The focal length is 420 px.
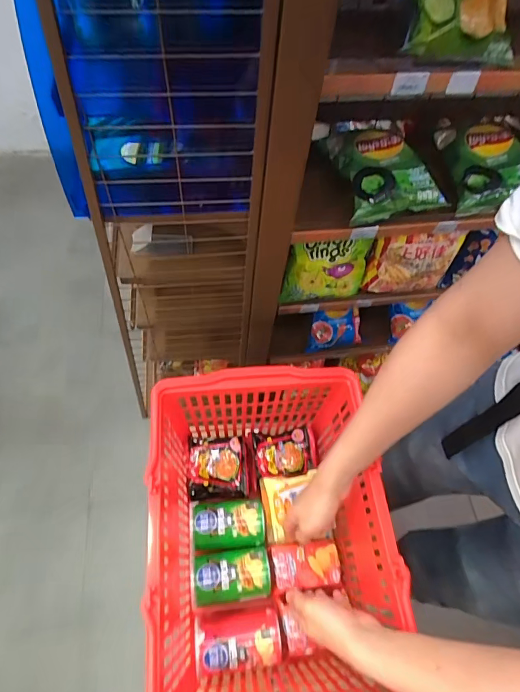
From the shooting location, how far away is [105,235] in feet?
1.917

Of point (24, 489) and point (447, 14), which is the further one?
point (24, 489)

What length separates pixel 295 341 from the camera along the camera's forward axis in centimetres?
117.2

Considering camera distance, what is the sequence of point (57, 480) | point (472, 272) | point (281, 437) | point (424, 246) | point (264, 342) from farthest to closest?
point (57, 480) > point (264, 342) > point (424, 246) > point (281, 437) > point (472, 272)

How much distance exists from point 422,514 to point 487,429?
2.080 ft

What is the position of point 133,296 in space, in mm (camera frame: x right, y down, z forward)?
(-214, -85, 719)

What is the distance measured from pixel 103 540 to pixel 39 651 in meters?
0.294

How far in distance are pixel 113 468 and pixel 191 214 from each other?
3.488ft

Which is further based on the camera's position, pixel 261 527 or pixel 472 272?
pixel 261 527

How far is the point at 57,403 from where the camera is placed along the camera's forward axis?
4.527 ft

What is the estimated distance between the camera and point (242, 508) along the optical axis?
2.113 feet

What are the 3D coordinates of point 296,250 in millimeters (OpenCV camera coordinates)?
(69, -181, 801)

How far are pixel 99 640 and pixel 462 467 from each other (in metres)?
1.076

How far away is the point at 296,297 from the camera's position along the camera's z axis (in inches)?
35.20

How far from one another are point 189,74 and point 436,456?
0.676 metres

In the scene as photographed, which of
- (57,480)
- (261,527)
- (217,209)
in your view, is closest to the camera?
(217,209)

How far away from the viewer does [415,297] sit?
0.982 m

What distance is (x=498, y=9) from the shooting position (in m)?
0.585

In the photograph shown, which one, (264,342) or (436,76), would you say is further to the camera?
(264,342)

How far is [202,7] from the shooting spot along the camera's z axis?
324 mm

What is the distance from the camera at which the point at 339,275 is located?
0.853 metres

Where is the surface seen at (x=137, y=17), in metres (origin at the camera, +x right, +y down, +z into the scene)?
(-0.097, -0.260, 0.335)

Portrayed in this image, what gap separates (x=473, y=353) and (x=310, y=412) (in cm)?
33.5
